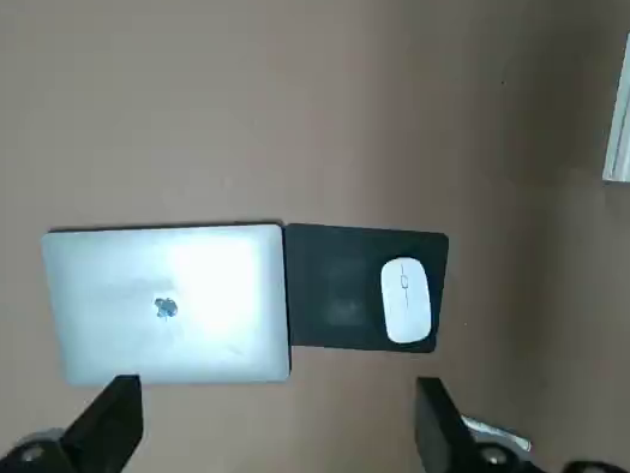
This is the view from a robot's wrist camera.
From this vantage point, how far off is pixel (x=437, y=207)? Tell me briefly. Depth: 58.2 centimeters.
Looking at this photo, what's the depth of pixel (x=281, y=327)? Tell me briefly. About 60.4 centimeters from the camera.
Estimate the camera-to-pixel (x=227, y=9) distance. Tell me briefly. The depth is 53.2 centimeters.
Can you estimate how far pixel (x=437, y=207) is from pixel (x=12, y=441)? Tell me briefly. 66.8 centimeters or so.
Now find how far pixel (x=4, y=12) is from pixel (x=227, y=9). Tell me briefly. Somewhere around 26.2 centimeters.
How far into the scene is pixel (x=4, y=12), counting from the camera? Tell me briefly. Around 53.1 centimeters.
